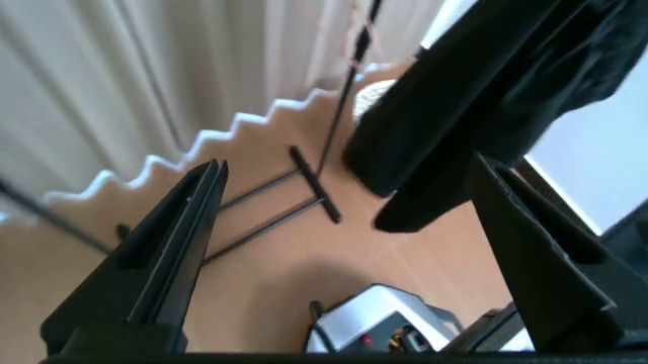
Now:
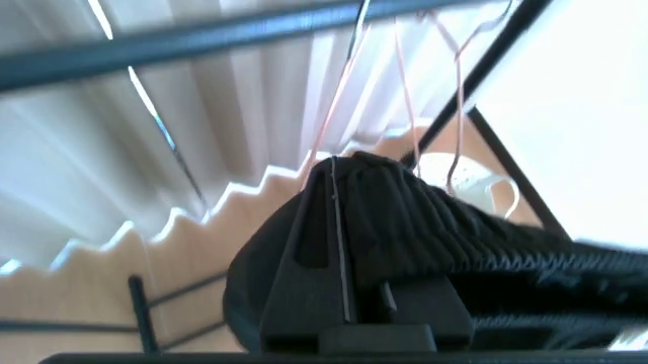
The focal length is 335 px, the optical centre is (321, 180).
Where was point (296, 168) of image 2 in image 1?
[263, 114]
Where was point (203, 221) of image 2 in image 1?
[178, 167]
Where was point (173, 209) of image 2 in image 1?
[149, 157]
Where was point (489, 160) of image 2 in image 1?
hidden
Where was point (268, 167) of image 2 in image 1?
[238, 114]
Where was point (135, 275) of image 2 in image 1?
[117, 221]
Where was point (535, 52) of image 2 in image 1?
out of view
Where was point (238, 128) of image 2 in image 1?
[207, 57]
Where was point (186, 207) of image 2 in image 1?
[163, 154]
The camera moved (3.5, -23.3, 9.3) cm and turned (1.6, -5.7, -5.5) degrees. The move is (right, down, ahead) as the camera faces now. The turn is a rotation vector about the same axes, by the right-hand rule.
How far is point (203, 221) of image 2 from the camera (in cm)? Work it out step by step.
Same point in image 1: (178, 167)
Lens distortion: small
With the camera's turn undone = (178, 167) rotated by (-1.6, 5.7, 5.5) degrees = (217, 165)
Shift in y = 165 - 221 = -56 px
Pixels from centre = 165 - 180 = -15 px
Depth = (focal length × move down - pixels from centre × move ahead) / shift = (335 × (-23.3) - (-15) × 9.3) / (-56) = (-7805.5 - (-139.5)) / (-56) = -7666 / (-56) = 136.9 cm
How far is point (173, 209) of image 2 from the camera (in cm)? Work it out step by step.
Same point in image 1: (149, 157)
Lens distortion: small
With the camera's turn undone = (149, 157) rotated by (-1.6, 5.7, 5.5) degrees = (192, 153)
Shift in y = 153 - 209 = -56 px
Pixels from centre = 153 - 180 = -27 px
Depth = (focal length × move down - pixels from centre × move ahead) / shift = (335 × (-23.3) - (-27) × 9.3) / (-56) = (-7805.5 - (-251.1)) / (-56) = -7554.4 / (-56) = 134.9 cm
